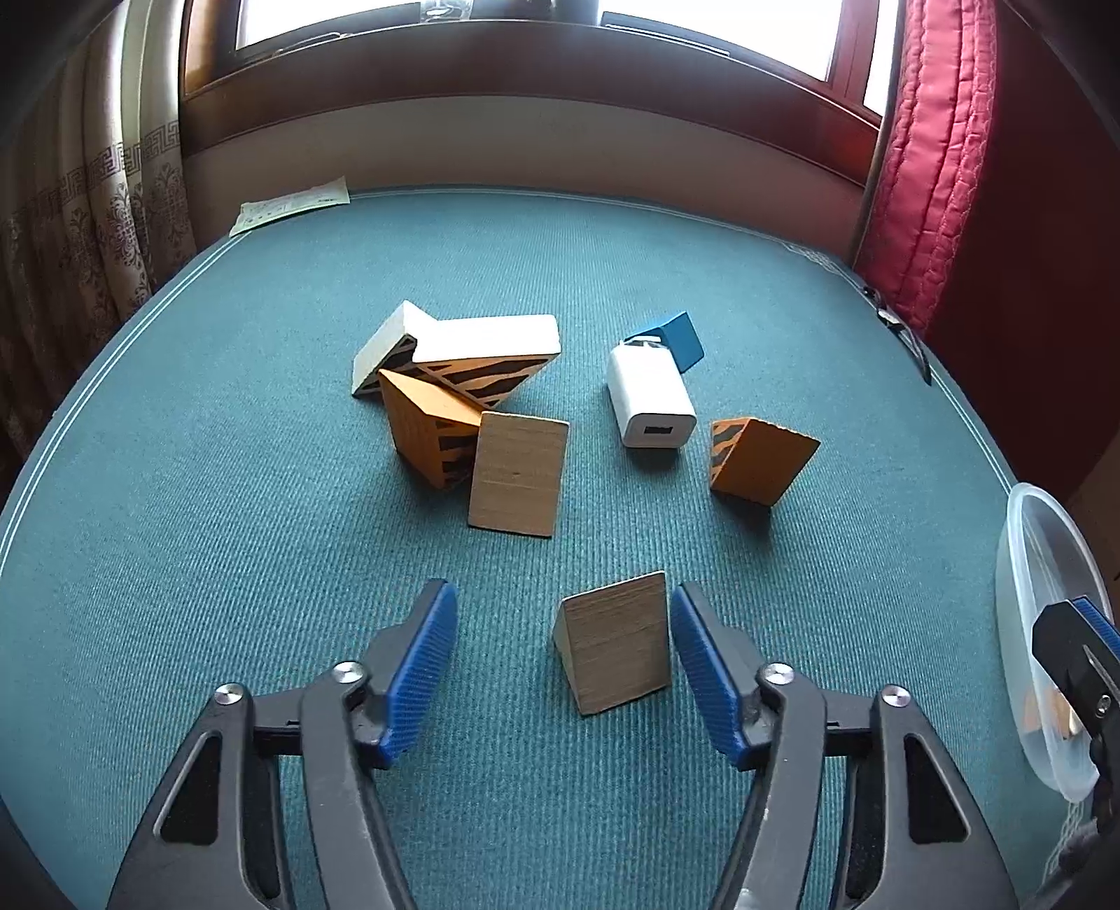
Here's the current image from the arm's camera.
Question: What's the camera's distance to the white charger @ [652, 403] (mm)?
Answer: approx. 165 mm

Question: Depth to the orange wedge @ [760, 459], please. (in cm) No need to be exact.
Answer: approx. 15 cm

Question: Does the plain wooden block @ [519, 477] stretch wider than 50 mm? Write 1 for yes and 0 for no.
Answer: 0

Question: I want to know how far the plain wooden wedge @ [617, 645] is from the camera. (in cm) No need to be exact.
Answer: approx. 11 cm

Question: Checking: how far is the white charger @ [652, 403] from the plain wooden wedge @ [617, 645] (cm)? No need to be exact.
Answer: approx. 9 cm

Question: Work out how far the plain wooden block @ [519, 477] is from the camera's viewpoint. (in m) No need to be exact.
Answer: approx. 0.14 m

